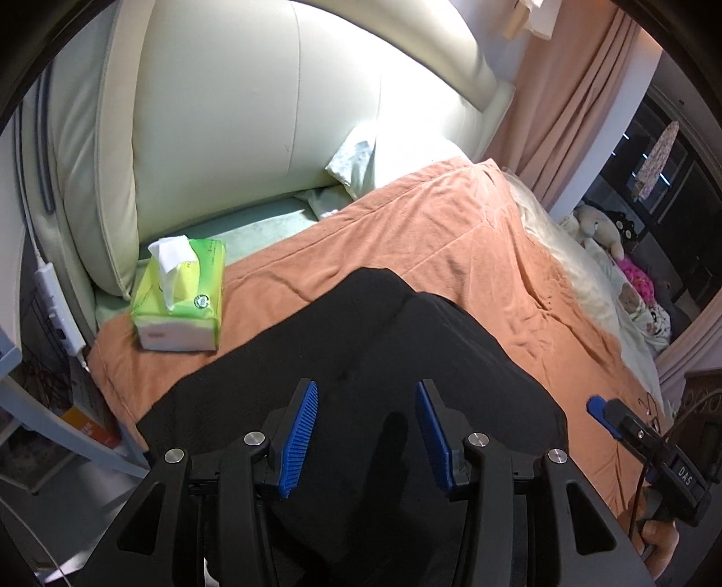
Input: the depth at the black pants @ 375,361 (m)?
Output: 0.191
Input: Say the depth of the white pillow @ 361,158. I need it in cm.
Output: 51.0
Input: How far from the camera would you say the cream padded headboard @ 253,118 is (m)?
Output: 0.310
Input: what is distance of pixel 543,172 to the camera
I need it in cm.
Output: 119.8
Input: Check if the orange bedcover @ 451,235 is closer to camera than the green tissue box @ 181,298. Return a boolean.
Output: False
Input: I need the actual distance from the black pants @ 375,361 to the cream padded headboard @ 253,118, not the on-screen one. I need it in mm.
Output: 371
